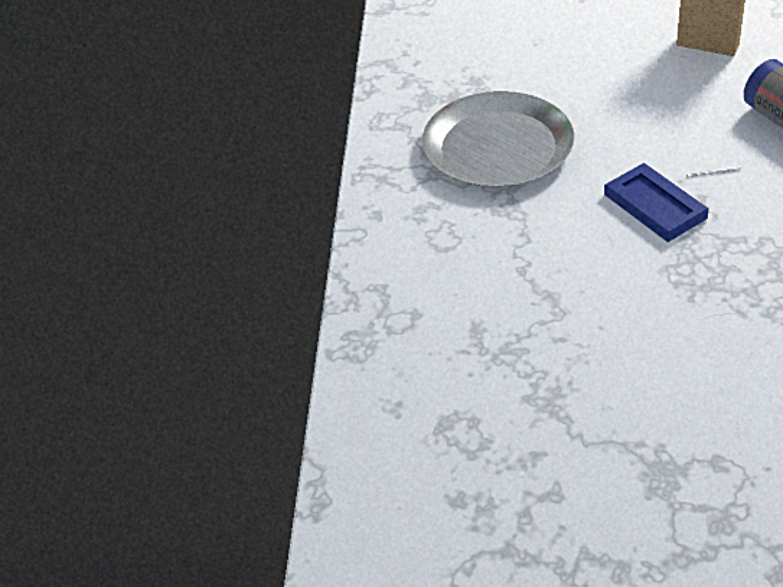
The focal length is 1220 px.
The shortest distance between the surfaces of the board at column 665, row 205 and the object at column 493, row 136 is 1.8 inches.
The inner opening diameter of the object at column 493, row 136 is 5.4 inches.
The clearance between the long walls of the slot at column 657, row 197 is 0.9 inches.
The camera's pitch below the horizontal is 45 degrees.
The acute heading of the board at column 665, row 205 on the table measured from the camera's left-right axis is 55 degrees.
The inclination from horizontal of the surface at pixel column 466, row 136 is 0 degrees.
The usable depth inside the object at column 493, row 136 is 0.4 inches.
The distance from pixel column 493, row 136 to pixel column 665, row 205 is 7.2 inches.
